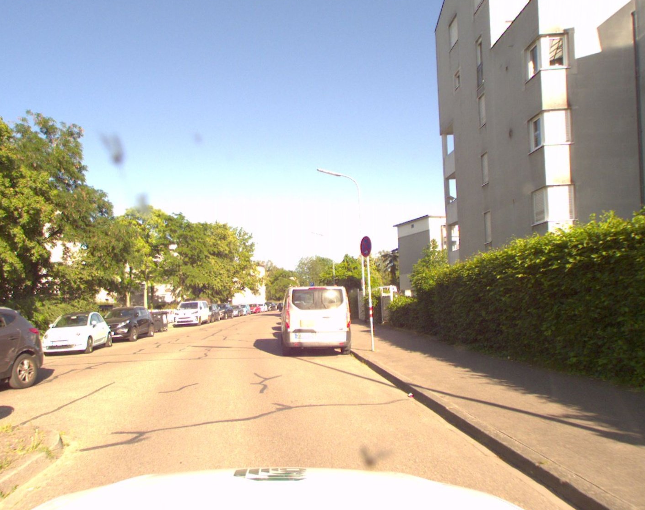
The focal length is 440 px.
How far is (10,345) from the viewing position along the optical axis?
7689 millimetres

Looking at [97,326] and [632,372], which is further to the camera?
[97,326]

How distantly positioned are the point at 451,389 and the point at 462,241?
19087 millimetres

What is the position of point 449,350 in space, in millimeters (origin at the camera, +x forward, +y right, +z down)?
(11561, 3096, 2423)

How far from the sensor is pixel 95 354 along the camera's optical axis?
14140 millimetres

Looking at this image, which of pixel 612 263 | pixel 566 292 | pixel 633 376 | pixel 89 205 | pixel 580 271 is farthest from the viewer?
pixel 89 205

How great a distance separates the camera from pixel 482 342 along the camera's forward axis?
1112 cm

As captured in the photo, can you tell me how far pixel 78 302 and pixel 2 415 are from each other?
19.8 m

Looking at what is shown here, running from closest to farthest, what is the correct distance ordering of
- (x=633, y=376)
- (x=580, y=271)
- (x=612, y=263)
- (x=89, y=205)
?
(x=633, y=376)
(x=612, y=263)
(x=580, y=271)
(x=89, y=205)

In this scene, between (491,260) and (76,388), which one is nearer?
(76,388)

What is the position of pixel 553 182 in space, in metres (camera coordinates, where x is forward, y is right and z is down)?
(17.48, 8.01, -2.43)

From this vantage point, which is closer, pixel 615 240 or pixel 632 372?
pixel 632 372

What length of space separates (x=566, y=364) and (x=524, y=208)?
11846 millimetres

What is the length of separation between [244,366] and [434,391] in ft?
16.2

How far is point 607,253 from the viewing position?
24.5 ft

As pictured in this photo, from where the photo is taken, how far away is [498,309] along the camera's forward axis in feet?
34.3

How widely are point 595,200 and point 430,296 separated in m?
7.01

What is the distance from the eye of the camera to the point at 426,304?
15.7 m

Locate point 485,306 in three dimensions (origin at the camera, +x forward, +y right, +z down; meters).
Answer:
(11.05, 3.73, 1.24)

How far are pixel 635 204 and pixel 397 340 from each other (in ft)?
32.8

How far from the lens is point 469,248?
949 inches

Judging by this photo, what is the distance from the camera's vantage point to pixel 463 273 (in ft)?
41.6

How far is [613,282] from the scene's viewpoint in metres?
7.31
